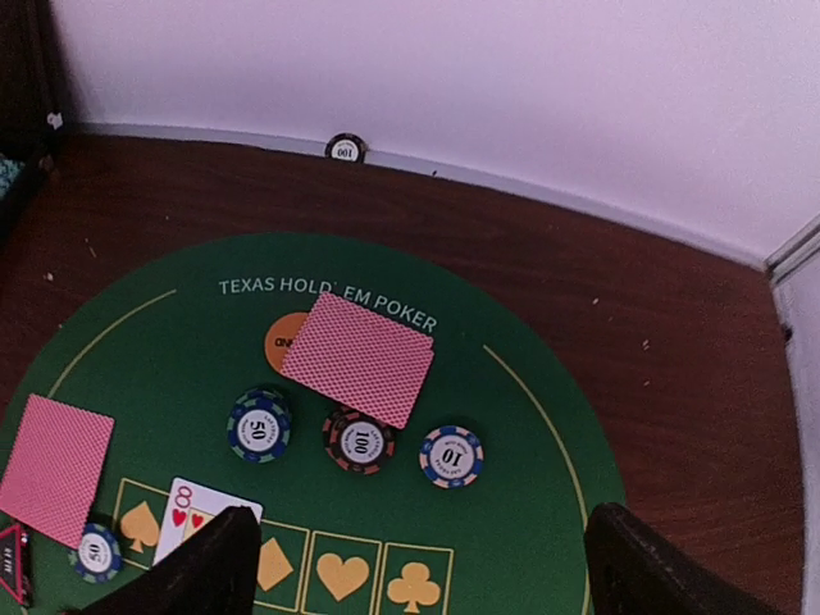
If this photo were rotated a full 360 degrees, would the pink-backed card seen at (363, 359) end up to the left or right of the pink card seen at (60, 445)? right
If the pink-backed card seen at (363, 359) were exchanged with the pink card seen at (60, 445), would the pink-backed card seen at (363, 359) have to travel rightward in the camera's view? no
